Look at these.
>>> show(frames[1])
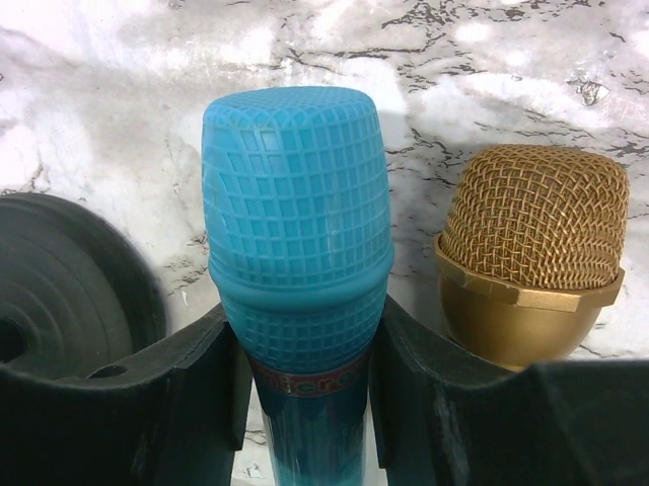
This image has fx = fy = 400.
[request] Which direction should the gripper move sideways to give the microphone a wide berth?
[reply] left
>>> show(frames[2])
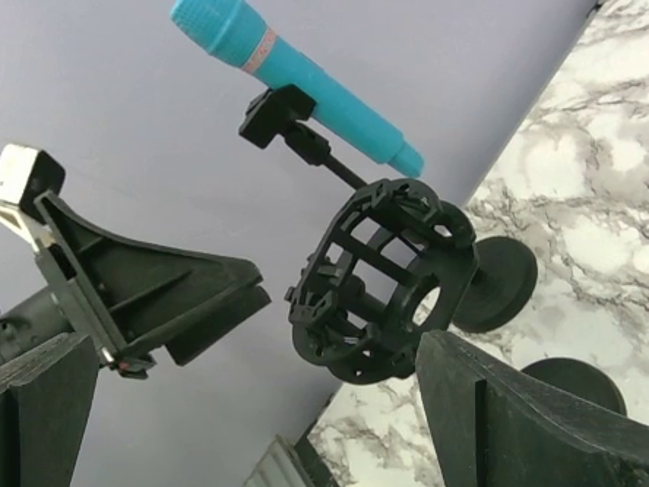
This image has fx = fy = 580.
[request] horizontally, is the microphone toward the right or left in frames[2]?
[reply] left
